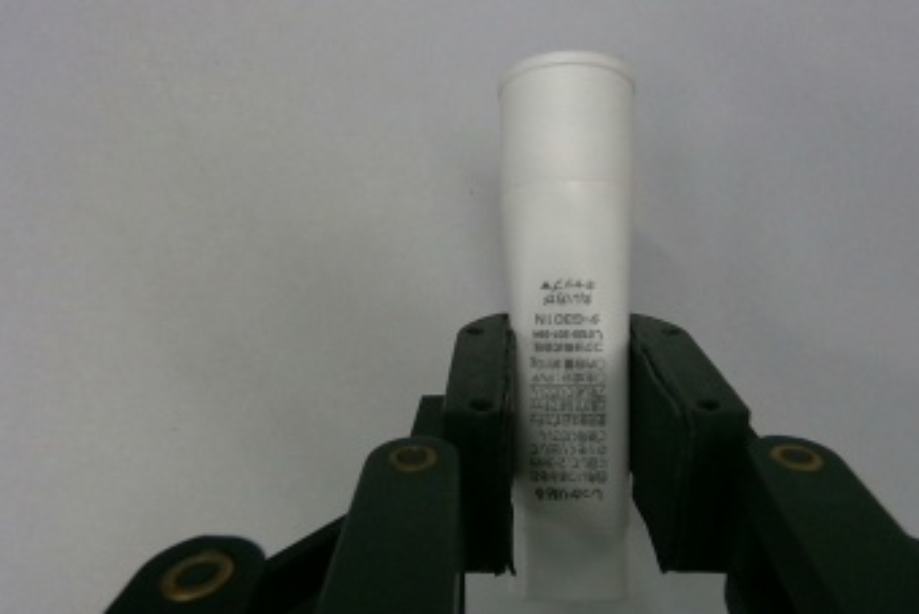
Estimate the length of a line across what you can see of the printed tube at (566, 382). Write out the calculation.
Real size ≈ 7.8 cm
Endpoints: (566, 52), (566, 599)
Size in the image = 599 - 52 = 547 px
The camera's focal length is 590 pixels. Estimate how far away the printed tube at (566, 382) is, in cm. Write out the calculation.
Depth = focal length · real size / size in the image = 590 · 7.8 / 547 = 8.4 cm
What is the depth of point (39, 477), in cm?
14.7
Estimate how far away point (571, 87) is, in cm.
7.8
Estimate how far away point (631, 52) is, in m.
0.149
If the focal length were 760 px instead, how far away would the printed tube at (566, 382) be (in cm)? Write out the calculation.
Depth = focal length · real size / size in the image = 760 · 7.8 / 547 = 10.8 cm
